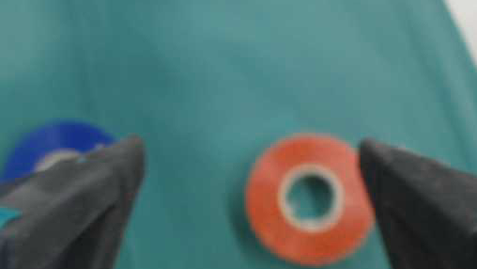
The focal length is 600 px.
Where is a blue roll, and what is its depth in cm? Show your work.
Location: (58, 141)
Edges: (7, 161), (96, 127)
Apparent span = √((96 − 7)² + (161 − 127)²) = 95 px
Real span ≈ 5.7 cm
Distance = focal length × real span / apparent span = 600 × 5.7 / 95 = 36.0 cm
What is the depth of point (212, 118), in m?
0.378
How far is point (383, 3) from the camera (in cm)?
39.4
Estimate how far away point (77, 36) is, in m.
0.388
